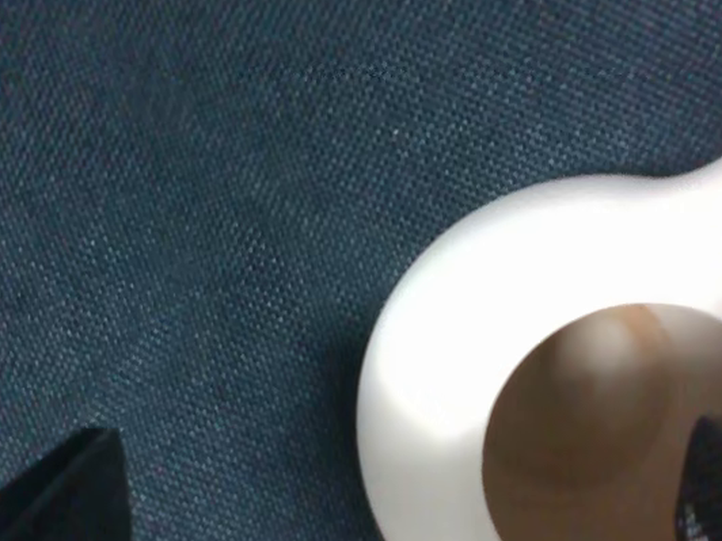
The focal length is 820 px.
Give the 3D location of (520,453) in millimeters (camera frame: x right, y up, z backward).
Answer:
(34, -39, -176)

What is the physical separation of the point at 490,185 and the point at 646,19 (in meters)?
0.045

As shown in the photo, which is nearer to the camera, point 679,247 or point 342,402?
point 679,247

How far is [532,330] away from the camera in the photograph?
12.1cm

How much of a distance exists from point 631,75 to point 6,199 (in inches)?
5.24

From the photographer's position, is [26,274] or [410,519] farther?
[26,274]

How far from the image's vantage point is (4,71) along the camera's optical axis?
0.175m

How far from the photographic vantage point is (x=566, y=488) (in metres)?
0.173

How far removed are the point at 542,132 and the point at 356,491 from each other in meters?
0.088

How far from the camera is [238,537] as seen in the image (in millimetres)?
190

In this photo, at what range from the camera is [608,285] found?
0.121m

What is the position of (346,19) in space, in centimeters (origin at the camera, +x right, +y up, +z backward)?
(-0.3, 5.1, -16.9)

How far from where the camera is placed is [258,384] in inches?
7.22

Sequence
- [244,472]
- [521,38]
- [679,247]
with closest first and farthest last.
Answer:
[679,247] → [521,38] → [244,472]

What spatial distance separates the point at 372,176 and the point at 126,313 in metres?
0.061

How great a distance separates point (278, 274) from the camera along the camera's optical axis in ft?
0.583

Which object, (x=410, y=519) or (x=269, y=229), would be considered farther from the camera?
(x=269, y=229)

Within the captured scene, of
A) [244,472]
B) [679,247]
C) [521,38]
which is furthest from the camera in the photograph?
[244,472]

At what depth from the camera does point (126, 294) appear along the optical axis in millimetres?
180

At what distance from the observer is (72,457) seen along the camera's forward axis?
9.5cm

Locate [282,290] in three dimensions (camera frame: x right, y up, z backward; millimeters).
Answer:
(-17, -4, -178)

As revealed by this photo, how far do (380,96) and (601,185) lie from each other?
0.059m

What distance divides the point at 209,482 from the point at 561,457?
7.8 cm
